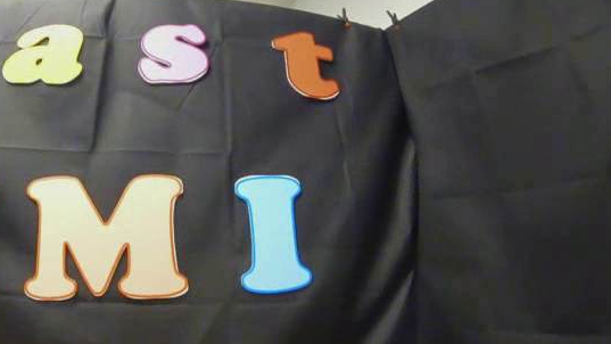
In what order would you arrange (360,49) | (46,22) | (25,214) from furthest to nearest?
(360,49), (46,22), (25,214)

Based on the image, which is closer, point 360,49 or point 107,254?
point 107,254

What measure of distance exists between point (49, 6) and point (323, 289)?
3.941ft

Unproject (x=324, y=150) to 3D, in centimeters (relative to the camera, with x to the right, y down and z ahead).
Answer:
(5.3, -6.2, 96.5)

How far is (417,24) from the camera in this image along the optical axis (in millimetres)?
1127

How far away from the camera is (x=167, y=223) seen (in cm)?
72.6

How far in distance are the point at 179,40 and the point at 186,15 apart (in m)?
0.127

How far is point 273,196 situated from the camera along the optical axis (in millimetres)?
857

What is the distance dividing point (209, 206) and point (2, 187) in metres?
0.482

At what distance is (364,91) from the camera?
1.104m

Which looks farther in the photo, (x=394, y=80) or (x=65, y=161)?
(x=394, y=80)

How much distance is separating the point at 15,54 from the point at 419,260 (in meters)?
1.316

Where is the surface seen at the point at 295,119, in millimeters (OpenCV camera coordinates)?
(-21, -158, 970)

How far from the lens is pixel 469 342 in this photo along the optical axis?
0.827 m

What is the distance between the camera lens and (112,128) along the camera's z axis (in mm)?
758

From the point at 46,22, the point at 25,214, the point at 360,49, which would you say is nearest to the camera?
the point at 25,214

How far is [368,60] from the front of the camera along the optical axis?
116.5cm

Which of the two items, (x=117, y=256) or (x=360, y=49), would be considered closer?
(x=117, y=256)

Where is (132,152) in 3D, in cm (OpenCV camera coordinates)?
(-38.3, -5.8, 75.5)

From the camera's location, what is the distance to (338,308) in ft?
2.778

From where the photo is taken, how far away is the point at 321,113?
101.4cm

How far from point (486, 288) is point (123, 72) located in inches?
44.40

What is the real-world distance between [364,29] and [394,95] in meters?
0.313
